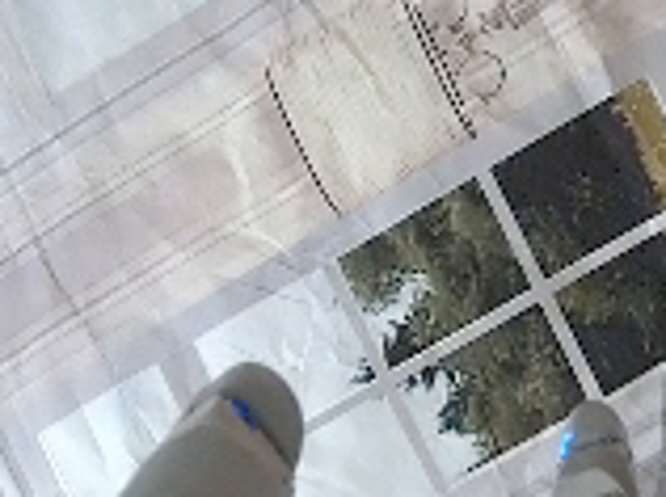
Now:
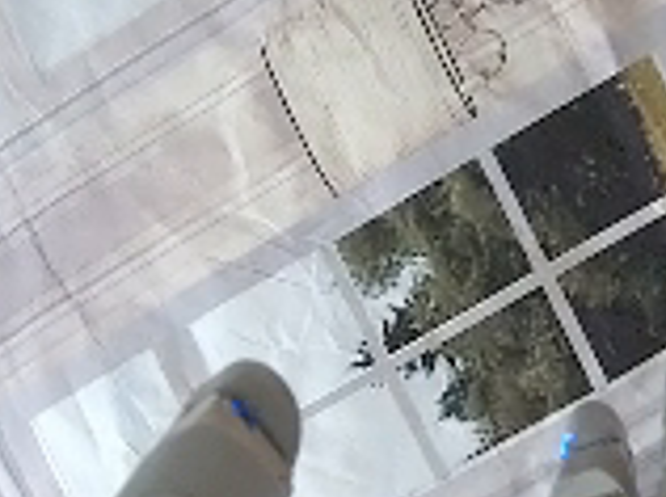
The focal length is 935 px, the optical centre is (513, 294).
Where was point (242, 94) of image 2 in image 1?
[247, 115]
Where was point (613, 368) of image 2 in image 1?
[610, 382]
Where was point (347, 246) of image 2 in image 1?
[350, 263]
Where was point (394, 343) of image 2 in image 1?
[394, 358]
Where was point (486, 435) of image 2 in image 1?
[485, 448]
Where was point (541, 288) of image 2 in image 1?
[538, 305]
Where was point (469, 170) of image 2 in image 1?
[468, 190]
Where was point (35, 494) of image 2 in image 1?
out of view
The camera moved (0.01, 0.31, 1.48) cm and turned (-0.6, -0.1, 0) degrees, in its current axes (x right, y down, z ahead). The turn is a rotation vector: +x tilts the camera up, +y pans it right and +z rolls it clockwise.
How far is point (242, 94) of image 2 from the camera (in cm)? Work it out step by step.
Same point in image 1: (247, 115)
Lens distortion: small, but non-square pixels can throw off triangulation
Depth ≈ 59.5 cm
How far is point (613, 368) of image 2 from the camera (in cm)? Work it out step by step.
Same point in image 1: (610, 382)
Lens distortion: small, but non-square pixels can throw off triangulation
Depth ≈ 58.7 cm
